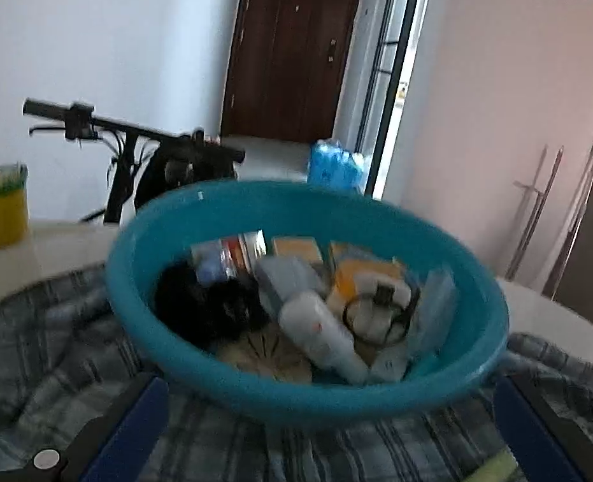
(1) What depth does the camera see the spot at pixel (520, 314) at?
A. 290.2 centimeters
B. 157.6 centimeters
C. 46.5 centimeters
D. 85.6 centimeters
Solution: C
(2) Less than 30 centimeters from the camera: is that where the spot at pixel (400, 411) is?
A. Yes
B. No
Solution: A
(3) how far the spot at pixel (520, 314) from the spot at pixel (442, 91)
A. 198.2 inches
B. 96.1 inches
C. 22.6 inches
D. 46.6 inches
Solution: D
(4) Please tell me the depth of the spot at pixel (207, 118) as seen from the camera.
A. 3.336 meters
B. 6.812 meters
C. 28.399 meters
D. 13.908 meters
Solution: A
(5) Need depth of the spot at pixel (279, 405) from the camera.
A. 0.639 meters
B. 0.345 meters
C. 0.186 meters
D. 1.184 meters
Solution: C
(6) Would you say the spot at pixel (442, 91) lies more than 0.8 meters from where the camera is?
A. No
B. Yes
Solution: B
